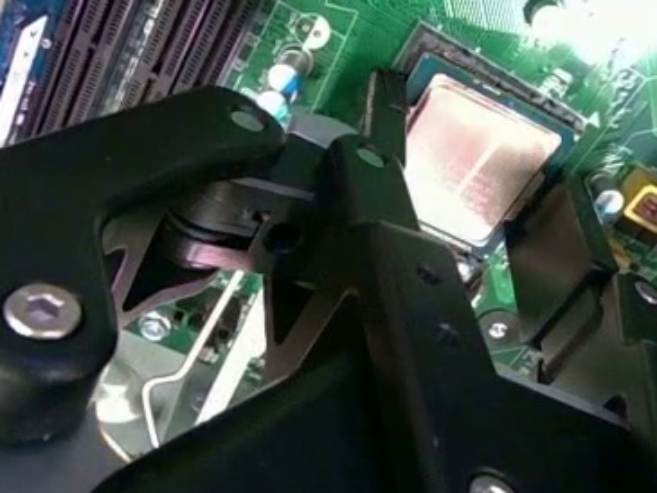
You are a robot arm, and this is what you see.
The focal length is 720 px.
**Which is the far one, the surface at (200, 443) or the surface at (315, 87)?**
surface at (315, 87)

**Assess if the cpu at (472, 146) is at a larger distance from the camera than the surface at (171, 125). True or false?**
True

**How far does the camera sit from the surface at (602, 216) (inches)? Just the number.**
6.1

